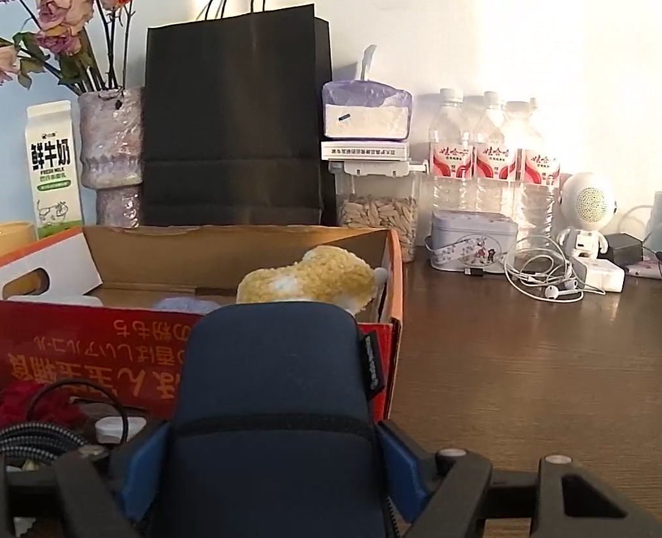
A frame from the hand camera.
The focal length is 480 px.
Q: Depth estimate for point x=322, y=51, please. [mm]
A: 585 millimeters from the camera.
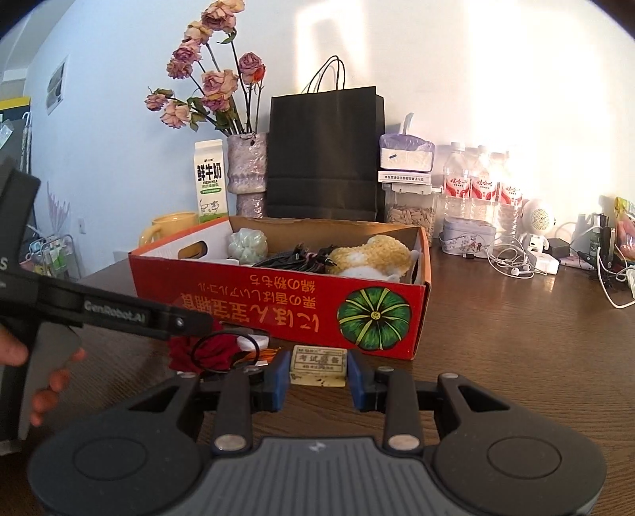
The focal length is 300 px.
Q: Depth estimate for point x=501, y=369, please. [mm]
A: 217 millimeters from the camera.
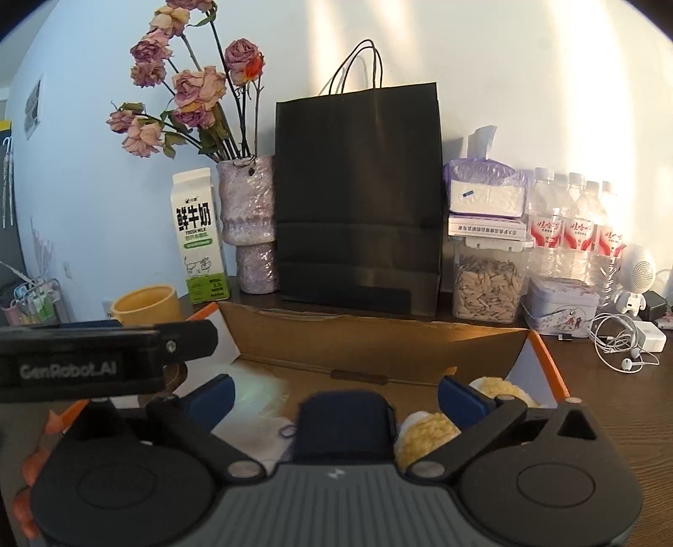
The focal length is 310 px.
Q: Depth estimate for point x=270, y=357, please. [mm]
A: 339 millimeters from the camera.
